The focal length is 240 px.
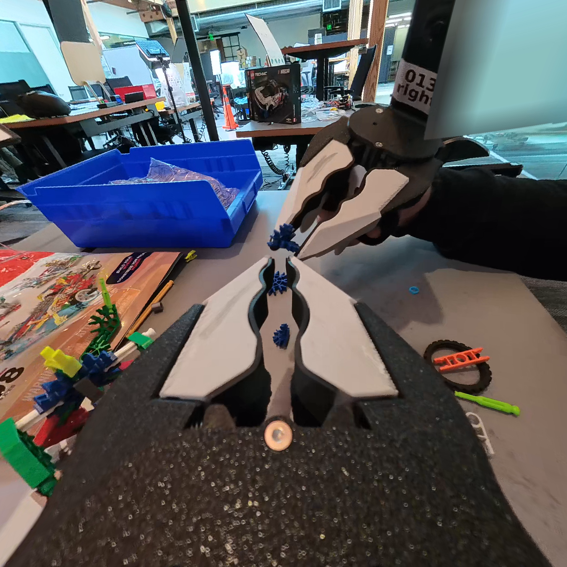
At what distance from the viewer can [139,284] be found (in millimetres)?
278

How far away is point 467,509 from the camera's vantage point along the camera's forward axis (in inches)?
1.63

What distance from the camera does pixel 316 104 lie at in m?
1.757

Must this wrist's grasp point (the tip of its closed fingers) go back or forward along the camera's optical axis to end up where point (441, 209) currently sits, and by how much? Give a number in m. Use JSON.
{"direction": "forward", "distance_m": 0.096}

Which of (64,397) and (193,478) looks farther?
(64,397)

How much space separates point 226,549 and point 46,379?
0.251m

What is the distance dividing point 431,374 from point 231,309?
0.226 feet

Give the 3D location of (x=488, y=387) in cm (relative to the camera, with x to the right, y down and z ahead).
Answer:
(15.5, 7.9, 17.9)

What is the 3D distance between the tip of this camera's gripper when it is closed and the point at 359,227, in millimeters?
54

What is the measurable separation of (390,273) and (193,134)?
12.702ft

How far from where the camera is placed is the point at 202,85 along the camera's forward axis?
44.11 inches

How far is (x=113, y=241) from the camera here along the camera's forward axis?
0.374 metres

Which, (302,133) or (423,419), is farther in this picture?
(302,133)

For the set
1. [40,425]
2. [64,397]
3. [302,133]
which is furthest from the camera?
[302,133]

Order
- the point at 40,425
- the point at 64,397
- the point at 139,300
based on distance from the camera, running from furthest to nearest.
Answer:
the point at 139,300 → the point at 40,425 → the point at 64,397

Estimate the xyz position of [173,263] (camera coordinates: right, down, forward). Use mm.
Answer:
(-142, -25, 306)

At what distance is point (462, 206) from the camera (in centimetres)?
24.3

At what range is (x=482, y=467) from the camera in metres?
0.050

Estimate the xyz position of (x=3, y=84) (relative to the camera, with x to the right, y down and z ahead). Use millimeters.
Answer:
(-2182, -1549, 1853)

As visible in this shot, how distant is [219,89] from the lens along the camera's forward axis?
4915mm

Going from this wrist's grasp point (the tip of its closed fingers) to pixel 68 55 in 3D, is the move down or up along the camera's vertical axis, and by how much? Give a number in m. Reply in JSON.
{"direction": "up", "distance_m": 1.589}

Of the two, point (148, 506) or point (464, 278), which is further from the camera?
point (464, 278)

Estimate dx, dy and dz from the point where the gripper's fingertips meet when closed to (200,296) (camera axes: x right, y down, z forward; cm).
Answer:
(-9.9, 3.1, 13.1)

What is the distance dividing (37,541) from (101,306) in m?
0.264

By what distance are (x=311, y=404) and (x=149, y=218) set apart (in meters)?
0.346

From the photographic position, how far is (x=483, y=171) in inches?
9.59

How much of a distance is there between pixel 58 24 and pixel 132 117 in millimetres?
579
